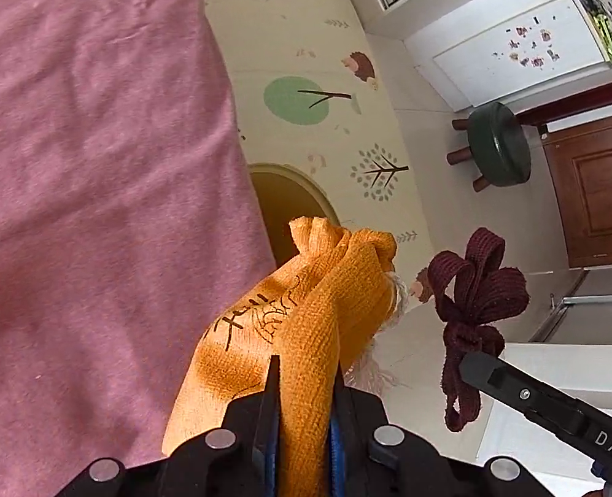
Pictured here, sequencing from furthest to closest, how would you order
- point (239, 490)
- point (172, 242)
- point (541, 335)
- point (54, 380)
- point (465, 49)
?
point (541, 335), point (465, 49), point (172, 242), point (54, 380), point (239, 490)

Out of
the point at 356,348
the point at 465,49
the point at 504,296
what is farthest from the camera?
the point at 465,49

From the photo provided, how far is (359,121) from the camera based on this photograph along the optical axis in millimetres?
1122

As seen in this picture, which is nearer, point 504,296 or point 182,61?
point 504,296

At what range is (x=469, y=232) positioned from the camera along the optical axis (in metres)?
1.419

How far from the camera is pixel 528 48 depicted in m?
1.034

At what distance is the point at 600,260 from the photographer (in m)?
1.961

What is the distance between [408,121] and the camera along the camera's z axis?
4.214ft

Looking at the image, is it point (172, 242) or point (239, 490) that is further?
point (172, 242)

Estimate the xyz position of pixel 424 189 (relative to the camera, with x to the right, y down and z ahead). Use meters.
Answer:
(0.416, -0.210, 1.278)

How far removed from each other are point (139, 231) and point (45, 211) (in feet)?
0.232

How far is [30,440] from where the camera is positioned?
0.573 feet

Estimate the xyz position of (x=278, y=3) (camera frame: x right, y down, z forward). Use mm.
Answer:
(-85, -775, 1011)

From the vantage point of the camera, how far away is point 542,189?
1996mm

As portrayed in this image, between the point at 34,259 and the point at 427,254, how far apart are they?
116.9cm

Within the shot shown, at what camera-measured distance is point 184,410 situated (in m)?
0.128

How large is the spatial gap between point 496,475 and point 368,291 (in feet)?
0.255

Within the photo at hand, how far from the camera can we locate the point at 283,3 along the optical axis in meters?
1.023

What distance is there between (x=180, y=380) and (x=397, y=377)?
98.8 centimetres

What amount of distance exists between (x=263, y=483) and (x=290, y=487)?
0.54 inches

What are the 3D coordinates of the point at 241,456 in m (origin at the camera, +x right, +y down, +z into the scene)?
(-0.014, 0.043, 0.070)

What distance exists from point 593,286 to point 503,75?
1.369 metres
